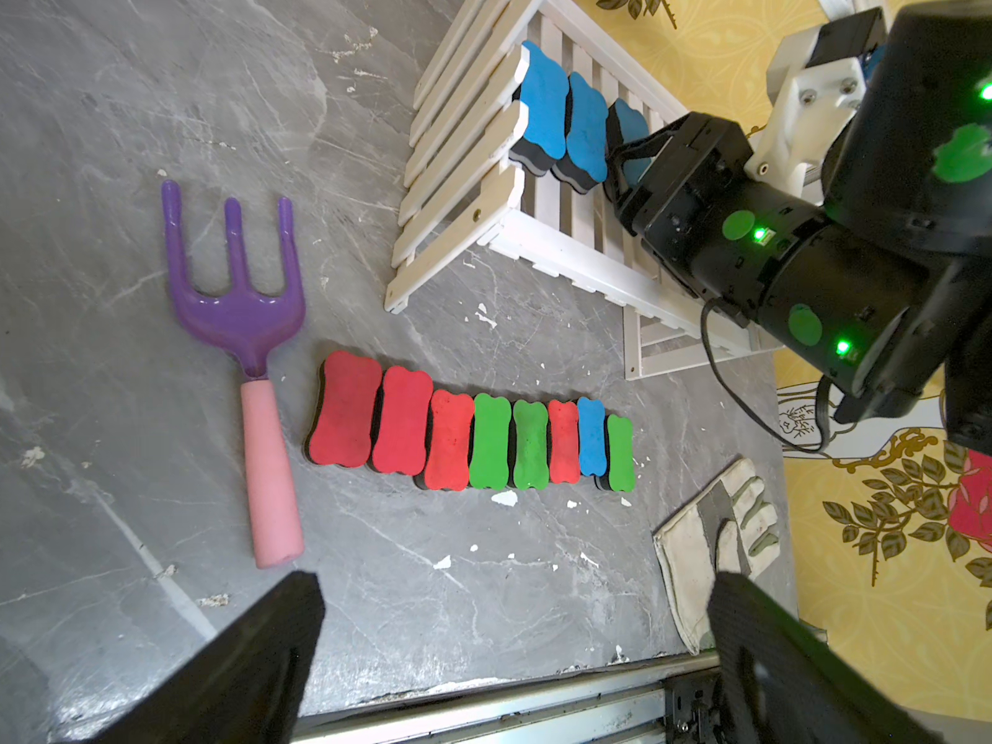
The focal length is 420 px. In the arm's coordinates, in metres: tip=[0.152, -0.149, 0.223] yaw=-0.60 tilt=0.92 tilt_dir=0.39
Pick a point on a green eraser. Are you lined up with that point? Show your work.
Green eraser: at (491, 409)
Spot straight below the gripper: (308, 521)
Offset right in the image ≈ 0.129 m
Offset up in the image ≈ 0.076 m
Image right, in the arm's axes = (cos(yaw), sin(yaw)) = (cos(-0.60), sin(-0.60)) = (0.825, -0.565)
Image up, in the arm's axes = (-sin(yaw), cos(yaw)) = (0.565, 0.825)
Move = offset right × image right + offset up × image up = 0.129 × (0.825, -0.565) + 0.076 × (0.565, 0.825) = (0.149, -0.010) m
New position = tip + move = (0.152, -0.149) + (0.149, -0.010) = (0.301, -0.159) m
Distance to move = √(0.149² + (-0.010)²) = 0.149 m
Lined up (within 0.02 m)? 0.149 ≥ 0.02, so no
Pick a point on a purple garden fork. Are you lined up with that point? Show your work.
Purple garden fork: at (243, 321)
Spot straight below the gripper: (308, 521)
Offset right in the image ≈ -0.052 m
Offset up in the image ≈ 0.115 m
Image right, in the arm's axes = (cos(yaw), sin(yaw)) = (cos(-0.60), sin(-0.60)) = (0.825, -0.565)
Image up, in the arm's axes = (-sin(yaw), cos(yaw)) = (0.565, 0.825)
Move = offset right × image right + offset up × image up = -0.052 × (0.825, -0.565) + 0.115 × (0.565, 0.825) = (0.022, 0.124) m
New position = tip + move = (0.152, -0.149) + (0.022, 0.124) = (0.174, -0.025) m
Distance to move = √(0.022² + 0.124²) = 0.126 m
Lined up (within 0.02 m)? 0.126 ≥ 0.02, so no
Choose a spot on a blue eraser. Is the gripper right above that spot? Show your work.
Blue eraser: at (591, 409)
Spot straight below the gripper: (308, 521)
Offset right in the image ≈ 0.247 m
Offset up in the image ≈ 0.087 m
Image right, in the arm's axes = (cos(yaw), sin(yaw)) = (cos(-0.60), sin(-0.60)) = (0.825, -0.565)
Image up, in the arm's axes = (-sin(yaw), cos(yaw)) = (0.565, 0.825)
Move = offset right × image right + offset up × image up = 0.247 × (0.825, -0.565) + 0.087 × (0.565, 0.825) = (0.253, -0.068) m
New position = tip + move = (0.152, -0.149) + (0.253, -0.068) = (0.405, -0.217) m
Distance to move = √(0.253² + (-0.068)²) = 0.262 m
Lined up (within 0.02 m)? 0.262 ≥ 0.02, so no
